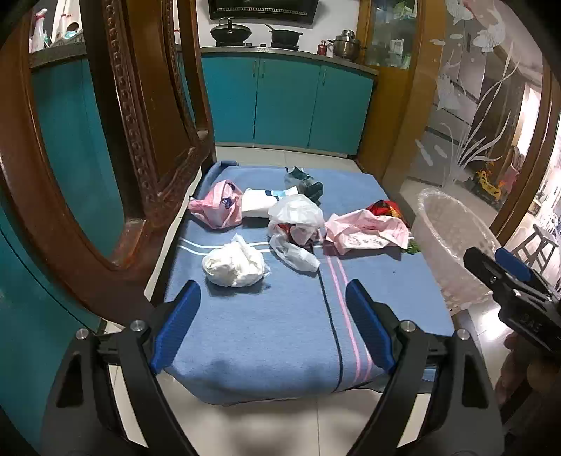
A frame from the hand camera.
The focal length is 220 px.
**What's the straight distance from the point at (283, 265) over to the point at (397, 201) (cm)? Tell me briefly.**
The 3D distance between the point at (283, 265) and the point at (397, 201) comes to 109.7 cm.

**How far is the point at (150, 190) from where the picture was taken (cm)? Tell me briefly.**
From the viewpoint of this photo, the point at (150, 190) is 19.2 cm away.

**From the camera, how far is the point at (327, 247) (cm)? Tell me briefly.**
The depth of the point at (327, 247) is 30.7 cm.

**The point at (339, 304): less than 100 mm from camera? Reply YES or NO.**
NO

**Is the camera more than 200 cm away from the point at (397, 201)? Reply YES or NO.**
NO

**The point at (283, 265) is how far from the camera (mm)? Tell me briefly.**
Relative to the camera, the point at (283, 265) sits at a depth of 280 mm.

